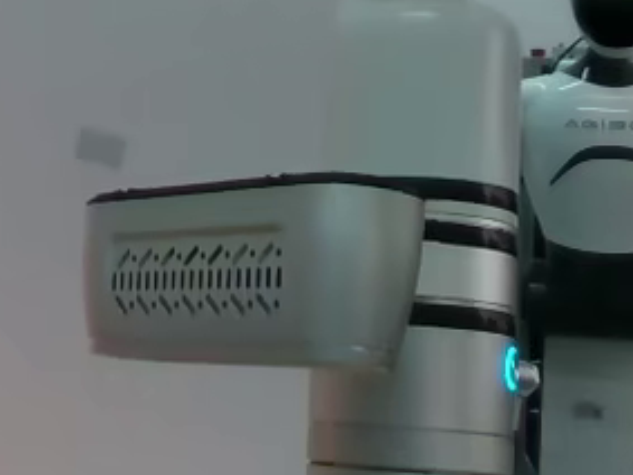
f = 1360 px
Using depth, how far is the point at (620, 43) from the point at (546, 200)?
30 centimetres.
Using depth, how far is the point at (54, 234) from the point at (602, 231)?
168 centimetres.
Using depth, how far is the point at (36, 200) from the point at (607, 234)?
169 centimetres.
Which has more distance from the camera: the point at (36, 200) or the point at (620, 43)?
The point at (620, 43).
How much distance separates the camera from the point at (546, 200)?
239 centimetres.
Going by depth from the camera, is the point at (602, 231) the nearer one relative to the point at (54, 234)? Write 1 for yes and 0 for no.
0
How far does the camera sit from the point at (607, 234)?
238 centimetres.
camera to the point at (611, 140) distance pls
232 centimetres.
